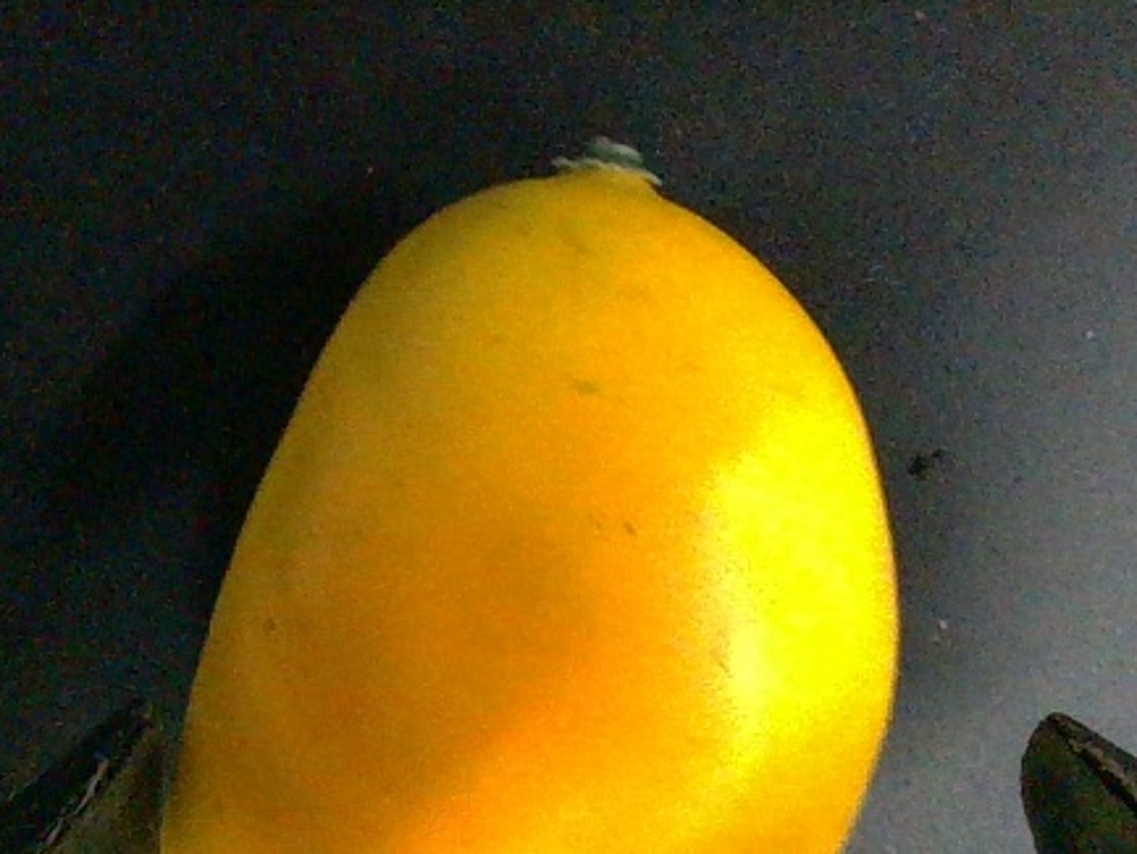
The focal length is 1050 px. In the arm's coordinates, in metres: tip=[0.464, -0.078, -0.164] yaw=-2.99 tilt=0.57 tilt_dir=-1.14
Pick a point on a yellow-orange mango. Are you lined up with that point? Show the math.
Yellow-orange mango: pixel (534, 631)
Spot straight below the gripper: (589, 746)
Offset right in the image ≈ -0.002 m
Offset up in the image ≈ 0.013 m
Image right, in the arm's axes = (cos(yaw), sin(yaw)) = (cos(-2.99), sin(-2.99)) = (-0.989, -0.151)
Image up, in the arm's axes = (-sin(yaw), cos(yaw)) = (0.151, -0.989)
Move = offset right × image right + offset up × image up = -0.002 × (-0.989, -0.151) + 0.013 × (0.151, -0.989) = (0.004, -0.013) m
Target = tip + move = (0.464, -0.078) + (0.004, -0.013) = (0.468, -0.091) m
Length of the move = √(0.004² + (-0.013)²) = 0.014 m
Lined up (within 0.02 m)? 0.014 < 0.02, so yes
